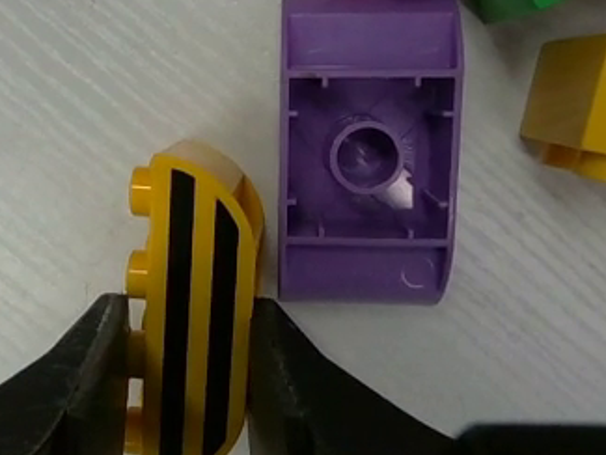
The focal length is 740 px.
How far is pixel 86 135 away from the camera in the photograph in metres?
0.152

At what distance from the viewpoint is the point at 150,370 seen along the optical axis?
12.9 cm

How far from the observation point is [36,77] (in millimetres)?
149

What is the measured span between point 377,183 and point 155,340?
1.89 inches

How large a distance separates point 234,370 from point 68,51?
75 mm

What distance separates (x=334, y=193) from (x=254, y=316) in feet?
0.088

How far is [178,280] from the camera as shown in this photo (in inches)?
4.99

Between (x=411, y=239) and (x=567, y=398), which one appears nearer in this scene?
(x=411, y=239)

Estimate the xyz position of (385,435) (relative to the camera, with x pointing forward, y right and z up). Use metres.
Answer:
(0.080, 0.008, -0.022)

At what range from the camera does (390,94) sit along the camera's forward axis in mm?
134

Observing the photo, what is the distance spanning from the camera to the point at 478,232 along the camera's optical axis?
0.525 ft

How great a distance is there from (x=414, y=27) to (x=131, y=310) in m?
0.082

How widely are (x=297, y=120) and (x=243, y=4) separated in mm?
32

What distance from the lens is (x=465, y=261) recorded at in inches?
6.35

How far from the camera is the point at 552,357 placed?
16.6 centimetres

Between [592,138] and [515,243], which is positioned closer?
[592,138]

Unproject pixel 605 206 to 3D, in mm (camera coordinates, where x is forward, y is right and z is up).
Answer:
(160, 61, 4)

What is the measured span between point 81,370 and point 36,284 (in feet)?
0.218

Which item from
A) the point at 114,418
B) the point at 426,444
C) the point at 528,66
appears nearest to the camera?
the point at 426,444

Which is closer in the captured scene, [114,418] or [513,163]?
[114,418]

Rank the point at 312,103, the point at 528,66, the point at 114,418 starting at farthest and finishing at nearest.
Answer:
1. the point at 528,66
2. the point at 312,103
3. the point at 114,418

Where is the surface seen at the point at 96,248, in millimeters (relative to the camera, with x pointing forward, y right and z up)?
(157, -45, -5)

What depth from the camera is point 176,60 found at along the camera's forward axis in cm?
15.0
